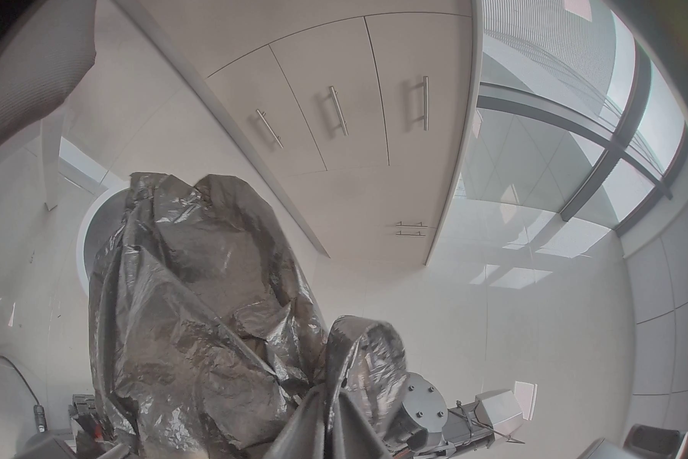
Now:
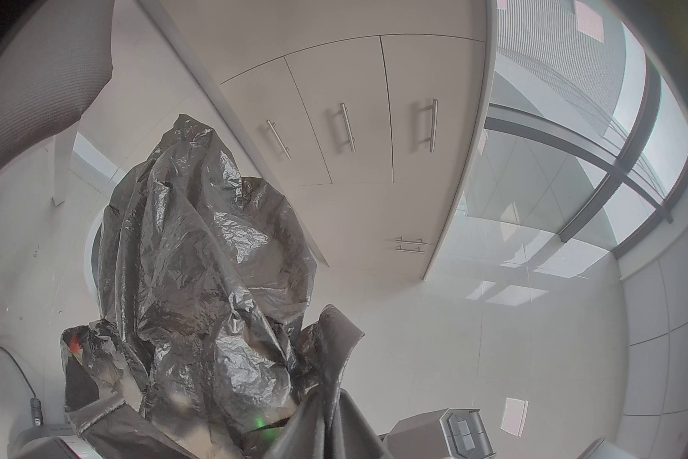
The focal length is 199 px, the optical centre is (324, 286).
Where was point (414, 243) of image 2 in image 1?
[414, 227]
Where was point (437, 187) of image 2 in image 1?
[434, 167]
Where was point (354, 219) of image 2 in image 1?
[351, 207]
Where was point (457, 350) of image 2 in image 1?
[463, 335]
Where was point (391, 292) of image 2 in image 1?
[394, 280]
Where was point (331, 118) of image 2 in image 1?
[321, 102]
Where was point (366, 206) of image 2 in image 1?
[363, 192]
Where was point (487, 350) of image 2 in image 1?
[493, 334]
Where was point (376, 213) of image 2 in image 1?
[373, 199]
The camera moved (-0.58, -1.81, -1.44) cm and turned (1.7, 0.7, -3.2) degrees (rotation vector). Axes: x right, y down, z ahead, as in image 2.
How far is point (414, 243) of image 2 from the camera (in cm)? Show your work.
Same point in image 1: (414, 227)
Lens distortion: small
Without the rotation = (414, 227) rotated by (-1.7, -0.7, 3.2) degrees = (413, 239)
Disparity in y = 239 - 243 = -4 px, too small to triangulate
Depth by eye ~ 91.0 cm
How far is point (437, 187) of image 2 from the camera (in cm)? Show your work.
Same point in image 1: (434, 167)
Lens distortion: too large to triangulate
Depth by eye ~ 56.7 cm
